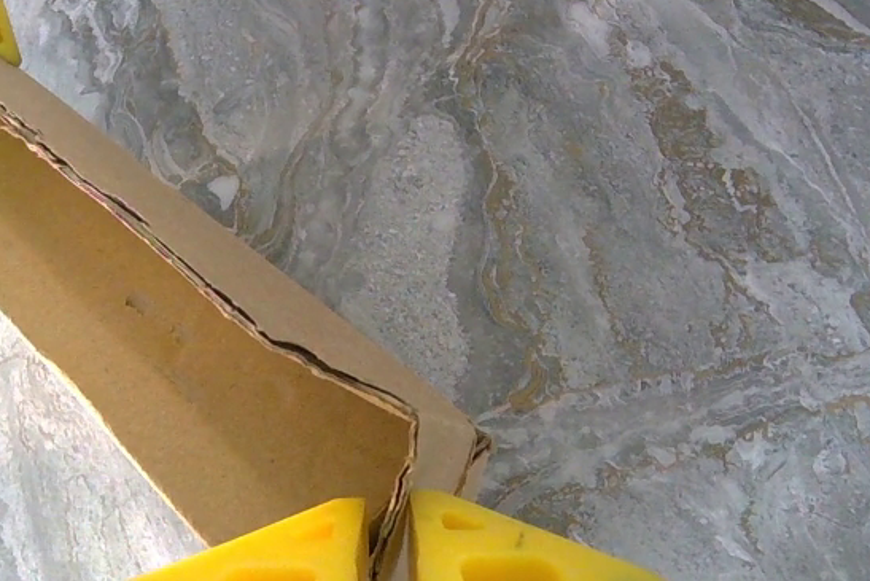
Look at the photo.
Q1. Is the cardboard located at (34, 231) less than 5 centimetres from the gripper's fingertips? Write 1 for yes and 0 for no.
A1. 0

